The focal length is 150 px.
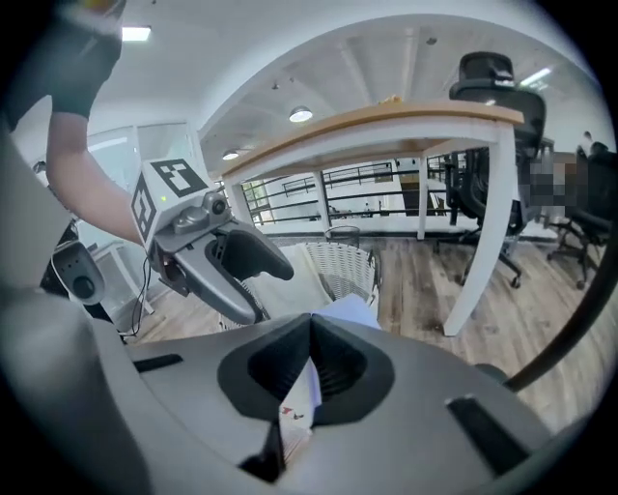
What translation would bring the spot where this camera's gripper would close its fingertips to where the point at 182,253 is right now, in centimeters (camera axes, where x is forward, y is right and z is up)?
(0.4, -11.3, 4.5)

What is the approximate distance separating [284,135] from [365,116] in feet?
0.723

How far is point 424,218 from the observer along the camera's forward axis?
1010 millimetres

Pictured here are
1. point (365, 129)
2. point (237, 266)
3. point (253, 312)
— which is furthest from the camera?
point (365, 129)

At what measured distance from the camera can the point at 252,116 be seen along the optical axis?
10.975 feet

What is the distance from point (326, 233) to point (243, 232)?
52.73 inches

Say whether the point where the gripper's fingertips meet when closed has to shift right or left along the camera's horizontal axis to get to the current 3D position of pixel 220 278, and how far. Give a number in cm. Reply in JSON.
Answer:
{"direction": "left", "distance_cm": 7.4}

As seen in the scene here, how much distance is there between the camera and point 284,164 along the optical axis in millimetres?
400

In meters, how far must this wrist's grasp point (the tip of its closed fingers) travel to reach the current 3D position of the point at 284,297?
0.406

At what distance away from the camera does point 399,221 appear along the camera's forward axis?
1.373 meters

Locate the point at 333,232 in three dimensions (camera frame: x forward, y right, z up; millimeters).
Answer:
(1536, 238, 130)

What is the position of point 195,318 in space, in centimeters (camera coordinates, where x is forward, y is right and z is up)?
(80.2, -81.5, -52.0)

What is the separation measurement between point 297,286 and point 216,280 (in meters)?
0.414

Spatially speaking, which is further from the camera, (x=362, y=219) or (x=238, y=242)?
(x=362, y=219)

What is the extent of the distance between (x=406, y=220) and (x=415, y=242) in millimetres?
370

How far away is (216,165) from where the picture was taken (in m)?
4.082

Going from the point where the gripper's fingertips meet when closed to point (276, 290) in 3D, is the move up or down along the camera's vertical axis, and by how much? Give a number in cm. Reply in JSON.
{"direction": "down", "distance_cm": 10.2}

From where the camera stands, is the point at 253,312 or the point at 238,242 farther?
the point at 238,242

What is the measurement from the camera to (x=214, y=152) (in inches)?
147.74

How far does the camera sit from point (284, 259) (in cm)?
18.6

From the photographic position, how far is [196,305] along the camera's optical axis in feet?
3.075

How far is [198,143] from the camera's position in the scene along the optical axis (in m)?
1.851

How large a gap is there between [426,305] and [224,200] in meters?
0.865

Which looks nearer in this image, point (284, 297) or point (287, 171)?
point (284, 297)

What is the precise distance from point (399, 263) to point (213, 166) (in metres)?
5.682

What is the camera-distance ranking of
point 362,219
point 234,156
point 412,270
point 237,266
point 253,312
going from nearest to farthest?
point 253,312, point 237,266, point 412,270, point 362,219, point 234,156

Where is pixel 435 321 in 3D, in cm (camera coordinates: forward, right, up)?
(48.8, 55.2, -34.2)
